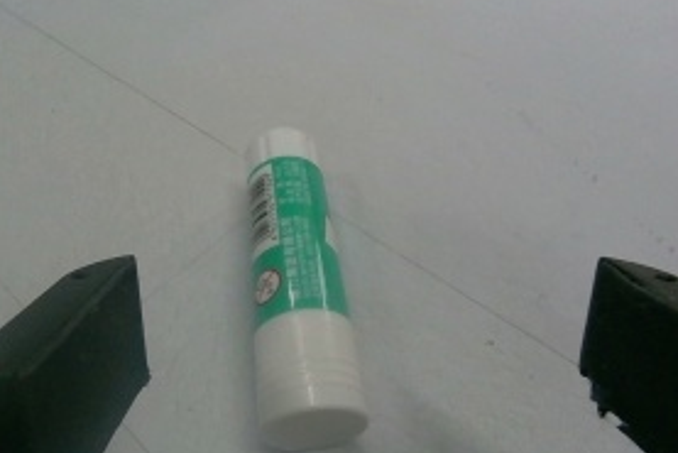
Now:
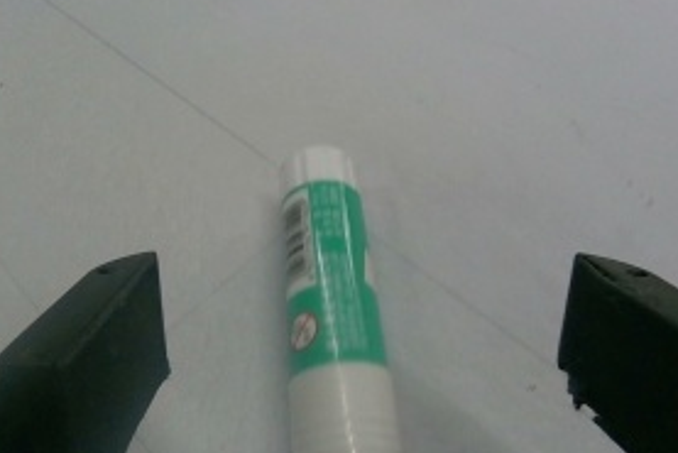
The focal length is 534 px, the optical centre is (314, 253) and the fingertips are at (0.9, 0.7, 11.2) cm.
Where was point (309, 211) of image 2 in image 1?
[272, 183]
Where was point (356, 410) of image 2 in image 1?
[314, 350]
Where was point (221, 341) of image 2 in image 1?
[189, 312]
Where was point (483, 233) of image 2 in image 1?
[440, 209]
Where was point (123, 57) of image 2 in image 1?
[99, 68]
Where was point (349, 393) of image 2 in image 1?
[308, 335]
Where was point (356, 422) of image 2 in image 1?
[313, 361]
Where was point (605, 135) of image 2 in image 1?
[551, 124]
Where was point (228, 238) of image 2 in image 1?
[198, 222]
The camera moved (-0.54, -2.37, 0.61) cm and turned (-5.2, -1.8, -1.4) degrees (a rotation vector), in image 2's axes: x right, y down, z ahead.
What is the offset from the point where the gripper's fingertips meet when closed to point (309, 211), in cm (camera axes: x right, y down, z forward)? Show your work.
Same point in image 1: (272, 183)
Lens distortion: small
With the camera's turn undone = (272, 183) rotated by (5.2, 1.8, 1.4) degrees = (291, 132)
Shift in y = 132 - 211 = -79 px
Pixels from centre = 132 - 253 = -121 px
Depth = (focal length * move down - pixels from centre * move ahead) / shift = (534 * (-2.37) - (-121) * 0.61) / (-79) = (-1265.58 - (-73.81)) / (-79) = -1191.77 / (-79) = 15.1 cm
Right of the camera = (x - centre x) * depth / focal length = (309 - 314) * 15.1 / 534 = -0.1 cm
Down from the camera = (y - centre y) * depth / focal length = (211 - 253) * 15.1 / 534 = -1.2 cm
Offset = (right, down, depth) - fingertips = (-0.1, -1.2, 15.1) - (0.9, 0.7, 11.2) = (-1.0, -1.9, 3.9) cm
Between the fingers? no
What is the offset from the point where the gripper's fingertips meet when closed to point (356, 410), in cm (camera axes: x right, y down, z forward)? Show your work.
Same point in image 1: (314, 350)
Lens distortion: small
With the camera's turn undone = (314, 350) rotated by (5.2, 1.8, 1.4) degrees = (329, 301)
Shift in y = 301 - 410 = -109 px
Pixels from centre = 301 - 253 = 48 px
Depth = (focal length * move down - pixels from centre * move ahead) / shift = (534 * (-2.37) - 48 * 0.61) / (-109) = (-1265.58 - 29.28) / (-109) = -1294.86 / (-109) = 11.9 cm
Right of the camera = (x - centre x) * depth / focal length = (356 - 314) * 11.9 / 534 = 0.9 cm
Down from the camera = (y - centre y) * depth / focal length = (410 - 253) * 11.9 / 534 = 3.5 cm
Offset = (right, down, depth) - fingertips = (0.9, 3.5, 11.9) - (0.9, 0.7, 11.2) = (0.0, 2.8, 0.7) cm
Between the fingers? no
